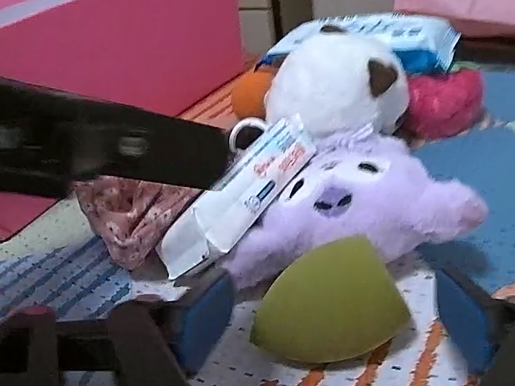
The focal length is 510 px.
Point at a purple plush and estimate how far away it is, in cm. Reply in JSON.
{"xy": [366, 186], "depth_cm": 19.8}
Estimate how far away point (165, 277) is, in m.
0.213
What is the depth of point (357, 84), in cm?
26.1
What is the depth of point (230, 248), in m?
0.192
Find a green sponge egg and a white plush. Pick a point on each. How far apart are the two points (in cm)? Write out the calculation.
Green sponge egg: pixel (335, 304), depth ~ 15.9 cm
White plush: pixel (324, 84), depth ~ 26.3 cm
Difference across the image ~ 8.6 cm
Depth difference = 26.3 - 15.9 = 10.4 cm
Total distance = sqrt(difference across the image**2 + depth difference**2) = sqrt(8.6**2 + 10.4**2) = 13.5 cm
